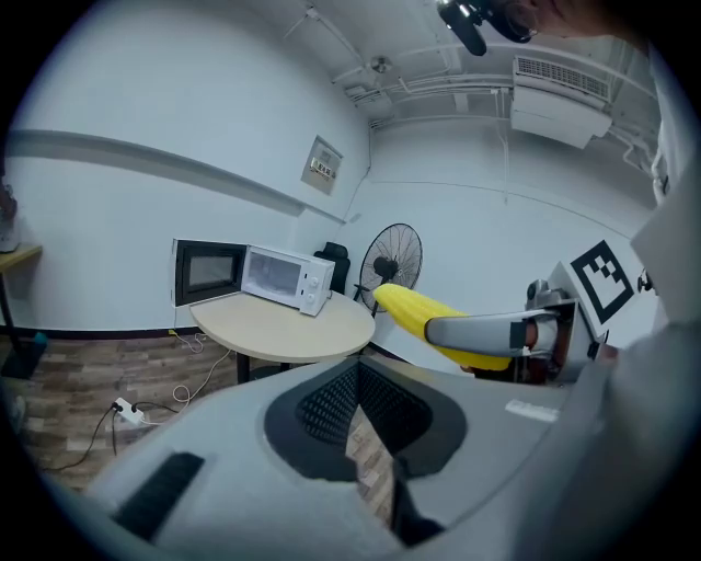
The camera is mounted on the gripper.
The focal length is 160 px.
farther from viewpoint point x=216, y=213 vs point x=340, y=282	point x=340, y=282
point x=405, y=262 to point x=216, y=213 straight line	1.7m
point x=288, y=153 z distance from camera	1.3m
